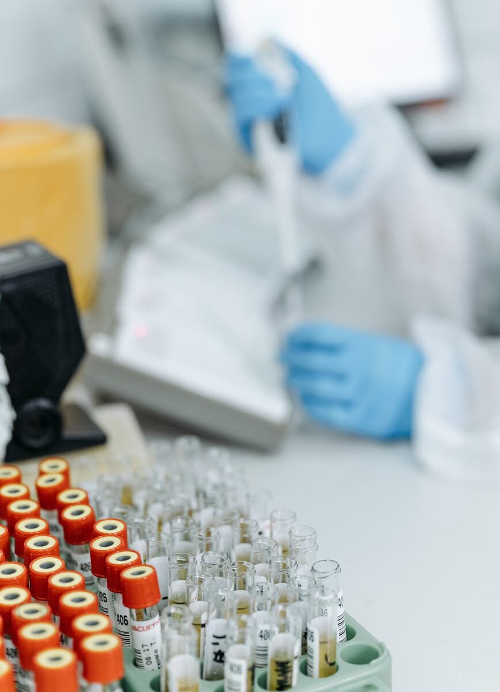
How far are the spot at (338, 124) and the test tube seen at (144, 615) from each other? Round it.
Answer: About 65 cm.
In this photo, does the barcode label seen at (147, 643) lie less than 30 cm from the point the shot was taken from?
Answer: No.
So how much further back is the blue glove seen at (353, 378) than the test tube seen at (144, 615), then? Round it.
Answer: About 35 cm.
